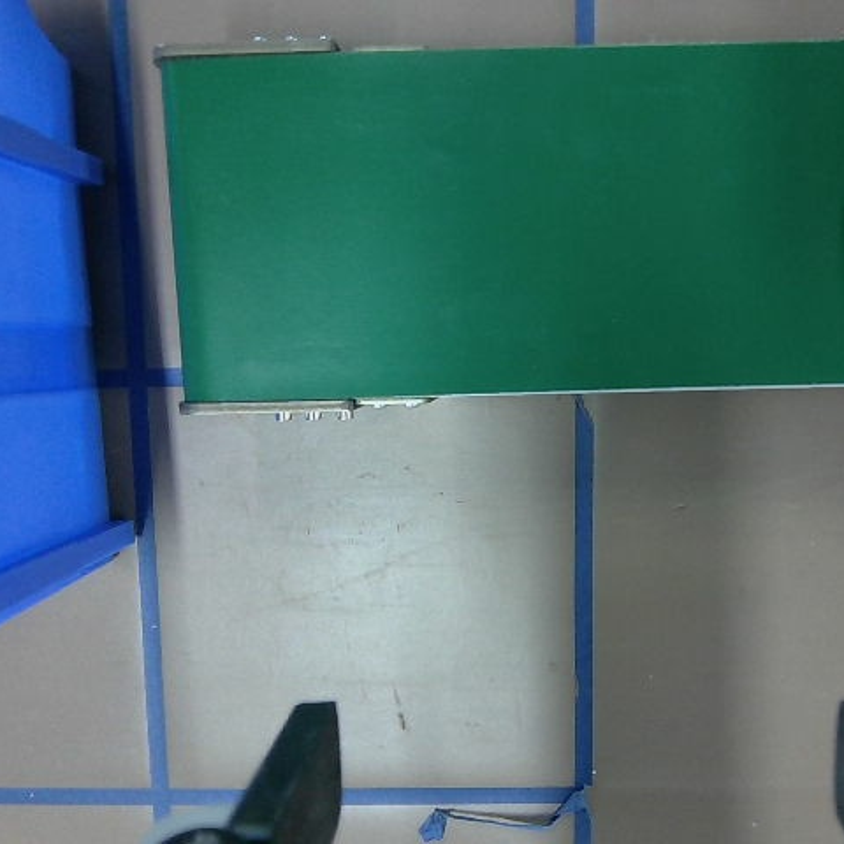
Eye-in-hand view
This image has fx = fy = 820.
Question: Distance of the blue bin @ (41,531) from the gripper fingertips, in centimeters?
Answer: From the end effector fingertips to the blue bin @ (41,531) it is 32.3 centimeters.

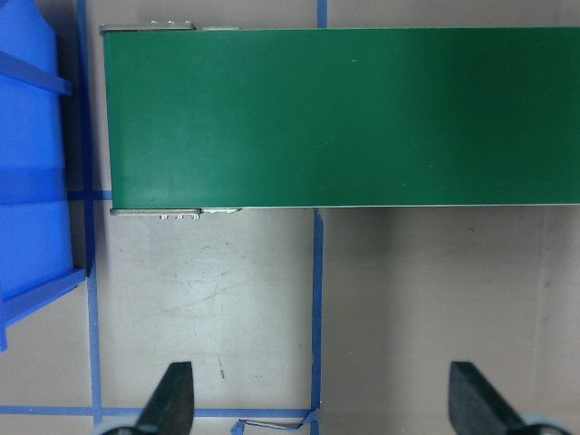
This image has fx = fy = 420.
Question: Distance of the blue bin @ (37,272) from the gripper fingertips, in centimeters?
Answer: From the end effector fingertips to the blue bin @ (37,272) it is 32.5 centimeters.

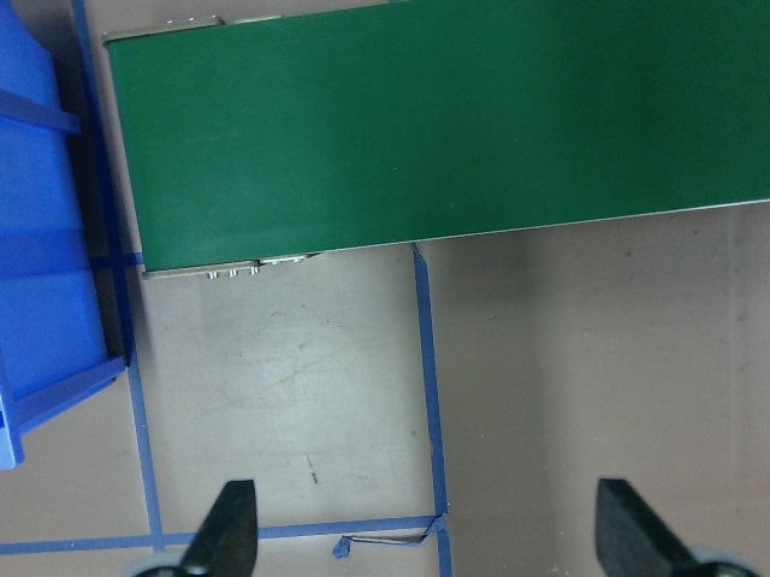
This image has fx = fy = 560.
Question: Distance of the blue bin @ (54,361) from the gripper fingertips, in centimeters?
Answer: From the end effector fingertips to the blue bin @ (54,361) it is 32.6 centimeters.

